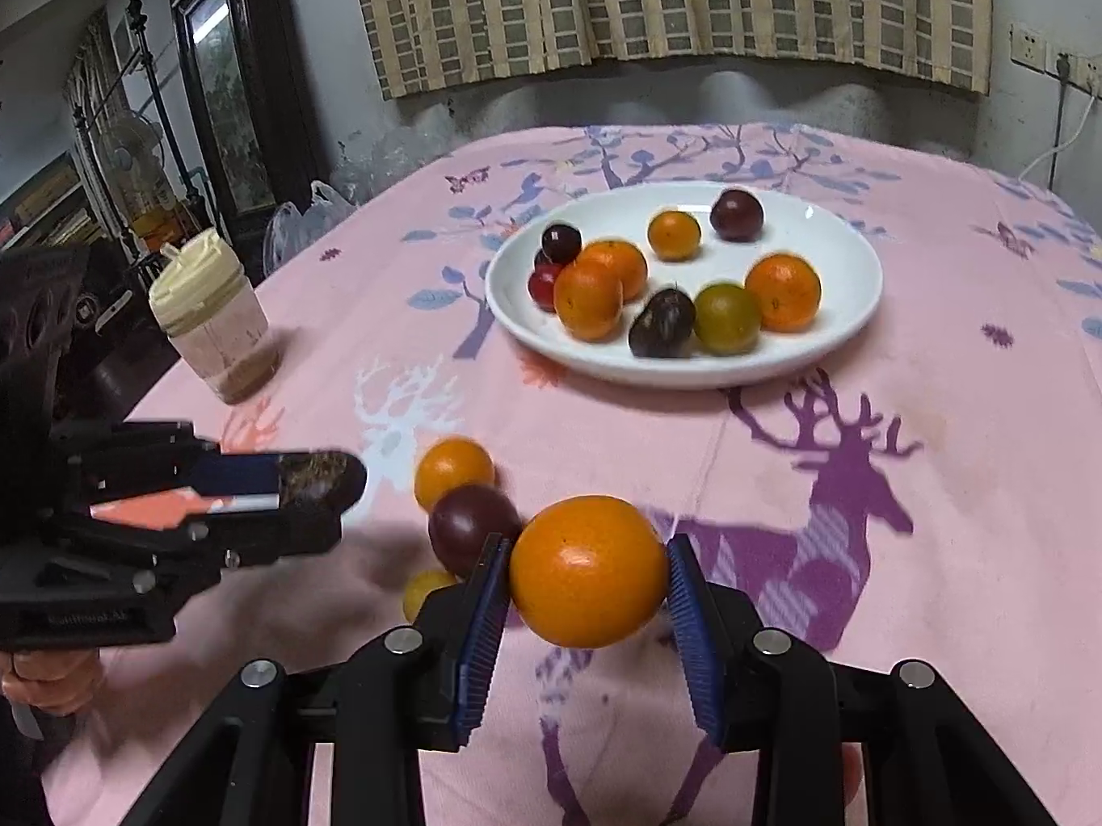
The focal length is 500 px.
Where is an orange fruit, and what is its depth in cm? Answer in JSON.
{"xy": [588, 563], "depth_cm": 10.3}
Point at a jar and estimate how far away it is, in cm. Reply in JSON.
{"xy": [207, 308], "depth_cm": 26.3}
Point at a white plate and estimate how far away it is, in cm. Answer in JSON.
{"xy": [799, 228], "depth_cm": 32.8}
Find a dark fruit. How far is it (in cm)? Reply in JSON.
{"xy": [472, 512], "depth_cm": 17.7}
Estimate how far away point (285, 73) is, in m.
1.01
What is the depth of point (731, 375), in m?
0.22
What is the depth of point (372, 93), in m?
1.12
